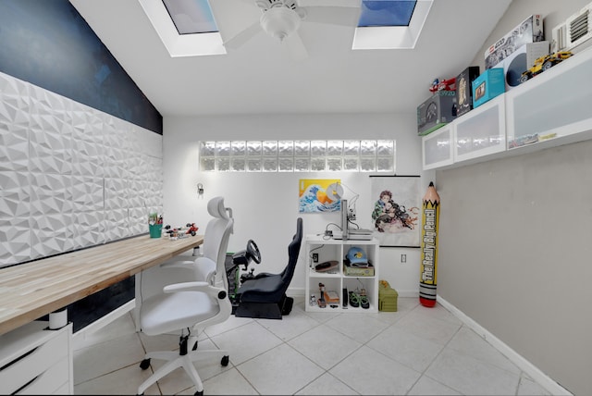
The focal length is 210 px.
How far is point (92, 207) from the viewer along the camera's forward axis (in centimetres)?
202

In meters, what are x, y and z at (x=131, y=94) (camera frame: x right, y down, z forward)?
(-1.91, -1.20, 2.47)

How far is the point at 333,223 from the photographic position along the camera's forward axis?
2.95m

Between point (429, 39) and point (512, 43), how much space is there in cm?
65

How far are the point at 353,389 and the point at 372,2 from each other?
290cm

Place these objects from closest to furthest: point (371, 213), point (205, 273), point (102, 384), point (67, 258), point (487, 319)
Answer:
point (102, 384)
point (205, 273)
point (67, 258)
point (487, 319)
point (371, 213)

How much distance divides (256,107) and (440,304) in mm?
3452

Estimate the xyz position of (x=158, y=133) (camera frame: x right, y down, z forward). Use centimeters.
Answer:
(-191, -89, 294)

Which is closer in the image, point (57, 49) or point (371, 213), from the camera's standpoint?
point (57, 49)

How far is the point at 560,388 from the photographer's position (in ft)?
4.57

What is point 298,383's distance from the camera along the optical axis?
73 centimetres

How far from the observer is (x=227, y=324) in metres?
1.88

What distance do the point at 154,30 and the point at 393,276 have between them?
3.90 metres

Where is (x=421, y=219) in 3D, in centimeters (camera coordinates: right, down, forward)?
(170, 29, 287)

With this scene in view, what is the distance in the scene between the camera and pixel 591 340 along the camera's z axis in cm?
127

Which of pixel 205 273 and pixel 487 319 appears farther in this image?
pixel 487 319

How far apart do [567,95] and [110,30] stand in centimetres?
360

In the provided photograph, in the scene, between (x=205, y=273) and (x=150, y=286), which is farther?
(x=150, y=286)

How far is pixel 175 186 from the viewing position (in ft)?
9.97

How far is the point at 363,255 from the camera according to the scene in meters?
2.60

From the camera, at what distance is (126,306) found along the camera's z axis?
201cm

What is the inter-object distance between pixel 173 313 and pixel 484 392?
5.16ft

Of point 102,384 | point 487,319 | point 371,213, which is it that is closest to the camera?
point 102,384
